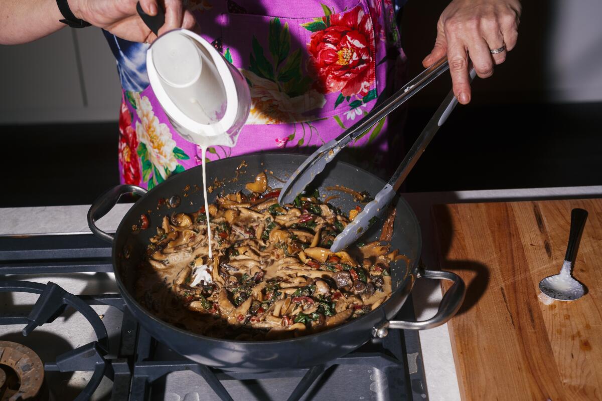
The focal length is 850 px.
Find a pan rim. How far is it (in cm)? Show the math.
Position in the image: (306, 337)
Edge pixels: (116, 277), (417, 260)
Apparent size = sqrt((417 - 116)**2 + (277 - 260)**2) = 301 px
Physical size ~ 28.8 cm
Depth = focal length * physical size / apparent size = 850 * 28.8 / 301 = 81.3 cm
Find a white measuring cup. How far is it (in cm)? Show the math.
Position in the image: (195, 86)
Edge pixels: (139, 3), (235, 144)
Apparent size = sqrt((235 - 139)**2 + (144 - 3)**2) = 171 px
Physical size ~ 16.3 cm
Depth = focal length * physical size / apparent size = 850 * 16.3 / 171 = 81.0 cm
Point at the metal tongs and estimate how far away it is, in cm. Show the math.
Position in the image: (354, 133)
Edge pixels: (285, 203), (471, 69)
Apparent size = sqrt((471 - 285)**2 + (203 - 69)**2) = 229 px
Physical size ~ 25.4 cm
Depth = focal length * physical size / apparent size = 850 * 25.4 / 229 = 94.3 cm
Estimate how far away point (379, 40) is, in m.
1.107
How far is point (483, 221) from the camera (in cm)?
101.0
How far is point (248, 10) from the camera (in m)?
1.048
